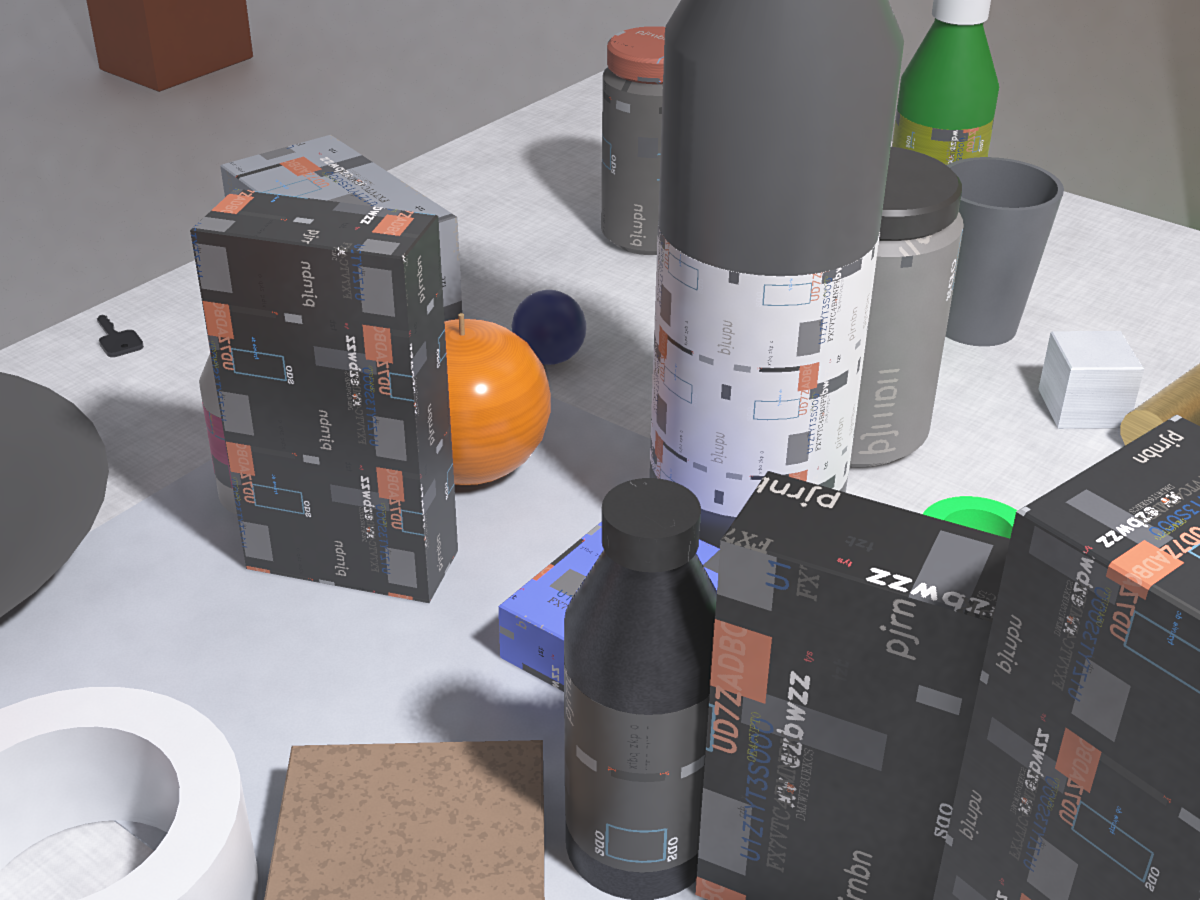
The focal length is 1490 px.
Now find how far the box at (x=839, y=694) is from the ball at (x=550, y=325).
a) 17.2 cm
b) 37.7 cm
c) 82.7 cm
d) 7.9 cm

b) 37.7 cm

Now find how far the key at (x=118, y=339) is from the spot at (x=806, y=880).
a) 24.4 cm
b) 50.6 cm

b) 50.6 cm

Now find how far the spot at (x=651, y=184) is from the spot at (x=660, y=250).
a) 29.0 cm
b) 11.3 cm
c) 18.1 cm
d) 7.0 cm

a) 29.0 cm

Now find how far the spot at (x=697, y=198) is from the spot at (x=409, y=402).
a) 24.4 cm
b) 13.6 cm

b) 13.6 cm

